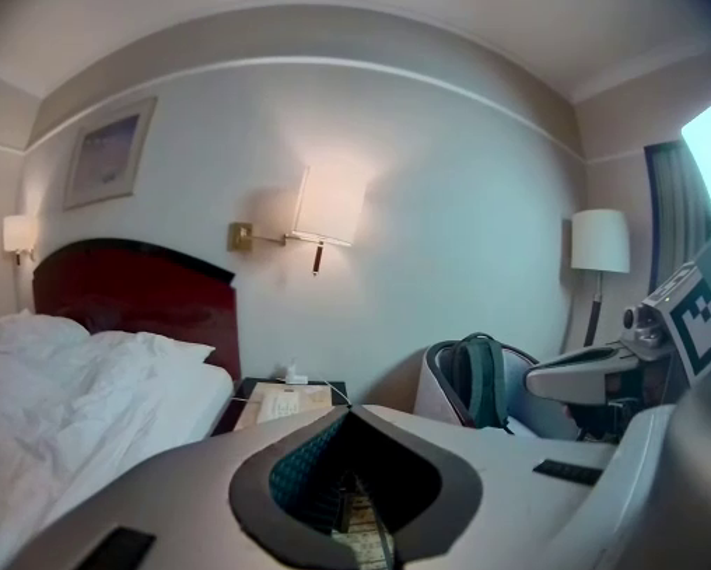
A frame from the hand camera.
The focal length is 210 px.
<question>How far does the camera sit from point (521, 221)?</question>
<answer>The depth is 111.6 cm.</answer>
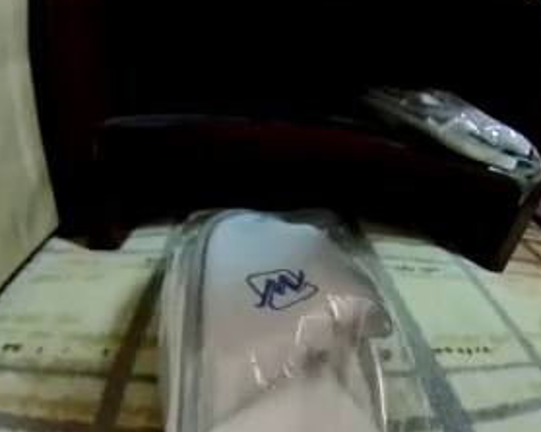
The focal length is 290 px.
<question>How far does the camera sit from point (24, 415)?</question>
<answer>The depth is 11.8 cm.</answer>
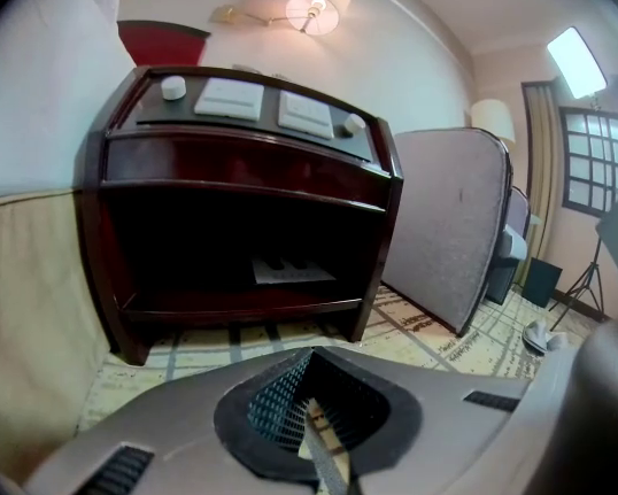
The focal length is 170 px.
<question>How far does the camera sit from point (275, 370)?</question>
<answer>The depth is 7.5 cm.</answer>
